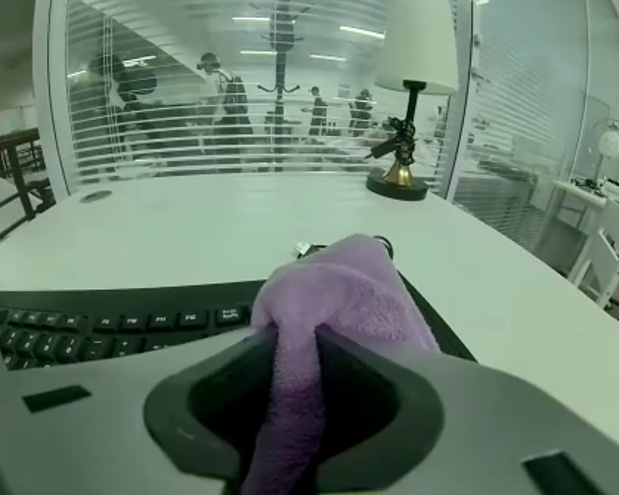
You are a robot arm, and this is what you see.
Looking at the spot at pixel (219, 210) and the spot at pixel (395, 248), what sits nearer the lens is the spot at pixel (395, 248).
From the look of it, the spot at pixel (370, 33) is 36 cm from the camera.
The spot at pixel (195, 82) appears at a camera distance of 35 cm.
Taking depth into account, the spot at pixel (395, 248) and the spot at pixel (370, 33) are 49 cm apart.
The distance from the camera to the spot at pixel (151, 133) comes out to 38 cm.
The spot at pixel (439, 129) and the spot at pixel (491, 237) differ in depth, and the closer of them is the spot at pixel (491, 237).
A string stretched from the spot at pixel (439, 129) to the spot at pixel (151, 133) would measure 76 cm.
